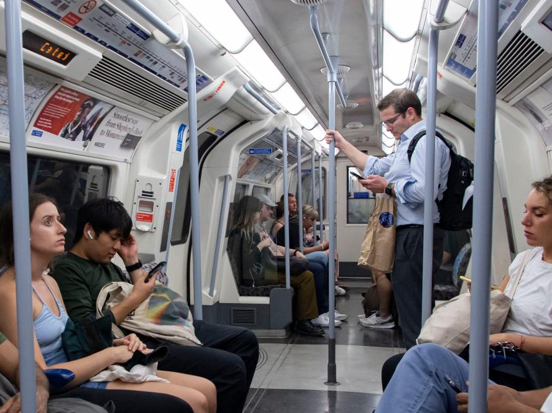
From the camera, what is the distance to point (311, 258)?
22.4ft

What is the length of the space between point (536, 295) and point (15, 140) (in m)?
1.98

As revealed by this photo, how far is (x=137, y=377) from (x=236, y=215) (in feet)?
13.1

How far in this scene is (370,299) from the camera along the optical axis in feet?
21.2

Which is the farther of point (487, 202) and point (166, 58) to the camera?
point (166, 58)

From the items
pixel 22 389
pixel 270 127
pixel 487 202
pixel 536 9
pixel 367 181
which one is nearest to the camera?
pixel 487 202

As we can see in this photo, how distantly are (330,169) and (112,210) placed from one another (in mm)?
1729

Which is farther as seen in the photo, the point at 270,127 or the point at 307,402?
the point at 270,127

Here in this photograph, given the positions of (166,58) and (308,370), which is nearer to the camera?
(166,58)

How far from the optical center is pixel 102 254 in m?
2.68

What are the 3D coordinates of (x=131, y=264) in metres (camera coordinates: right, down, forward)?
(-0.76, 0.31, 2.88)

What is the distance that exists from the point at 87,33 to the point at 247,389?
1.97 meters

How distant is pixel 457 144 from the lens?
589 centimetres

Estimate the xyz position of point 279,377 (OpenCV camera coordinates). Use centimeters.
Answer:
(3, 137, 424)

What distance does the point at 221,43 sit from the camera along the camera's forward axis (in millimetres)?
3962

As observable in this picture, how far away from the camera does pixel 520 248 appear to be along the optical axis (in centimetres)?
429

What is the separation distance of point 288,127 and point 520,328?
4.27 meters

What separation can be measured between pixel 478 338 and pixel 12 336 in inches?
63.4

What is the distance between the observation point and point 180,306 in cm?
272

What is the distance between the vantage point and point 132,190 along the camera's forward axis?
417cm

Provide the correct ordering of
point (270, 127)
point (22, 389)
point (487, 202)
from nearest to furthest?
point (487, 202) → point (22, 389) → point (270, 127)

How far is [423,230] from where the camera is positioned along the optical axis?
10.1 ft

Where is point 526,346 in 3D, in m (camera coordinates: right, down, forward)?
(0.98, 0.55, 2.02)
